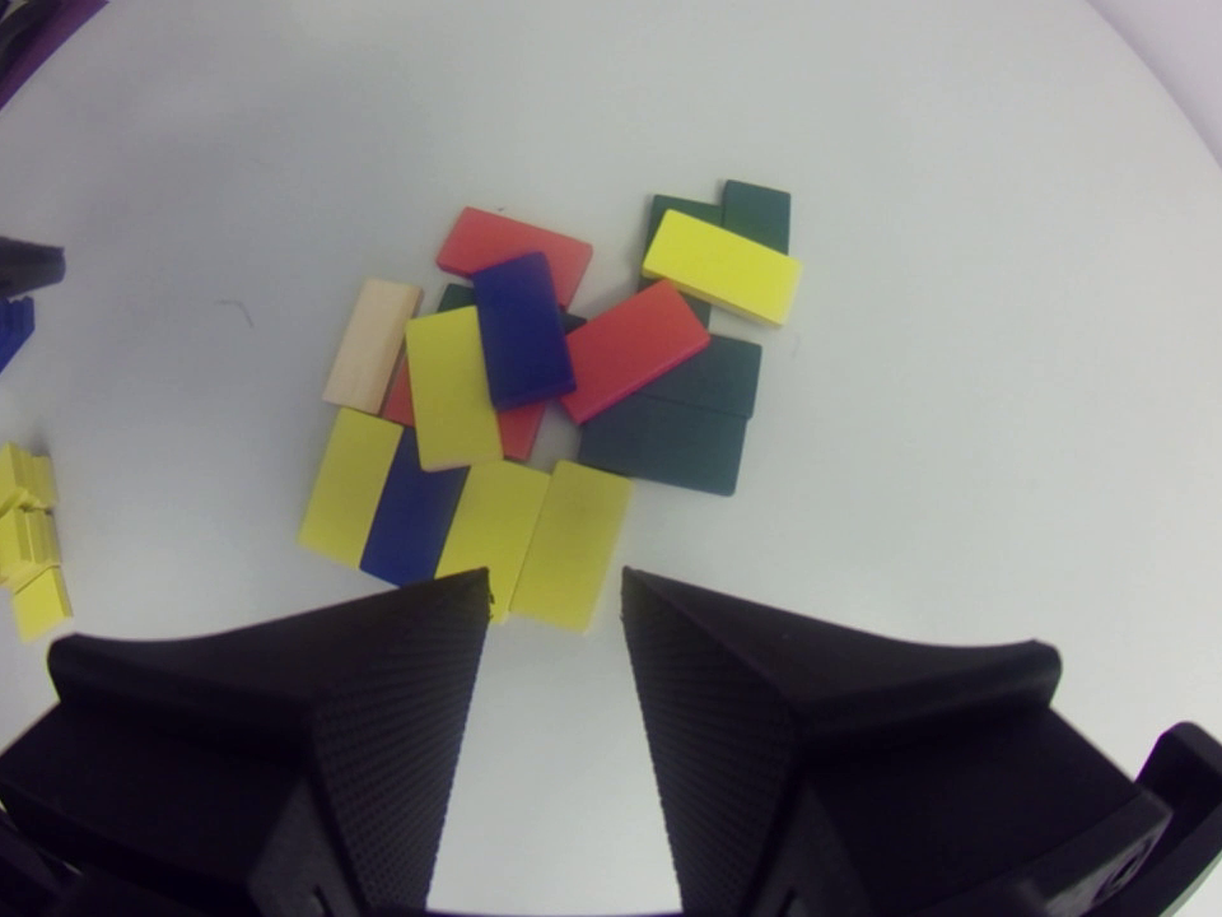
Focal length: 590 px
1. Check the length of the flat yellow brick. Answer in cm. Return JSON.
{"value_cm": 4.1}
2. Can you estimate how wide the flat yellow brick actually is? Answer in cm. Return JSON.
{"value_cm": 2.1}
